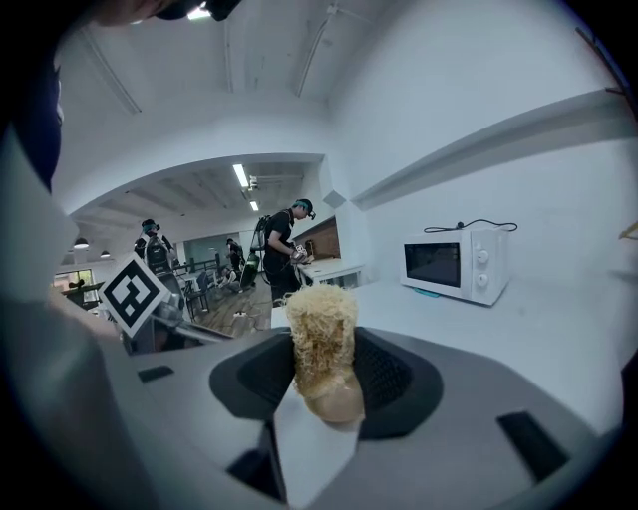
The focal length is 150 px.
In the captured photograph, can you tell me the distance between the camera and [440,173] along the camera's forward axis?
79.2 cm

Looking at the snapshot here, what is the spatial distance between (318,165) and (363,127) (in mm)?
879

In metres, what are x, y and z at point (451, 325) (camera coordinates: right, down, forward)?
(0.355, 0.202, 0.325)

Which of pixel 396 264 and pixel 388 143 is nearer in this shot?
pixel 388 143

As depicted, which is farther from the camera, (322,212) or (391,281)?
(322,212)

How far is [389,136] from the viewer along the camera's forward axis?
960 mm

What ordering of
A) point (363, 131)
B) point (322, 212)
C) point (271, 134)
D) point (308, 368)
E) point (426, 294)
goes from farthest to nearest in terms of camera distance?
1. point (322, 212)
2. point (271, 134)
3. point (363, 131)
4. point (426, 294)
5. point (308, 368)

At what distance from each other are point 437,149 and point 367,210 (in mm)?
1006

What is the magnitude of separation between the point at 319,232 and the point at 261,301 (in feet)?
6.360

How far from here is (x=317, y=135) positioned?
164.9 centimetres

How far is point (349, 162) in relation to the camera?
60.99 inches

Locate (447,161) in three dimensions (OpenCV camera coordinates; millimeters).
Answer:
(789, -591, 721)

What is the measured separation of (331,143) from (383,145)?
3.109 ft

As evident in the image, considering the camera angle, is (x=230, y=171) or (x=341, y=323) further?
(x=230, y=171)

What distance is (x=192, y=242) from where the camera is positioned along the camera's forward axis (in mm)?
4051

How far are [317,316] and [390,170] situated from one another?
128.4 centimetres

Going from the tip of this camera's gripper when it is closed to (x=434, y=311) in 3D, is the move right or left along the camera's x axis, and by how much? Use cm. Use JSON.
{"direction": "right", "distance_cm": 37.2}

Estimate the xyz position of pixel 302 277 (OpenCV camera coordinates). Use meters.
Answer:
(-0.305, 0.333, 2.042)

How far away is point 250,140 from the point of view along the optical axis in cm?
138.7

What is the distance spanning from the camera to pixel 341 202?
1819 millimetres

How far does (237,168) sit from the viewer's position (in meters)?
2.638

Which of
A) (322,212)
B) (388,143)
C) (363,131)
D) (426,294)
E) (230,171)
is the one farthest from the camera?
(230,171)

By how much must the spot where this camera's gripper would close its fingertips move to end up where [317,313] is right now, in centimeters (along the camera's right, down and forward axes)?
(0.2, -1.2, -0.8)

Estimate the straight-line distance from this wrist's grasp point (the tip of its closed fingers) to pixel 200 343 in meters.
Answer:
0.131

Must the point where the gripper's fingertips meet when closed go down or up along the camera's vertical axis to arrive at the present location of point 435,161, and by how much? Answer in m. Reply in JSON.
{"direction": "up", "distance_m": 0.671}

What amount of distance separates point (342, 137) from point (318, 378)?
2.111 meters

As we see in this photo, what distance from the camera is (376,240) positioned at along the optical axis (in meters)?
1.571
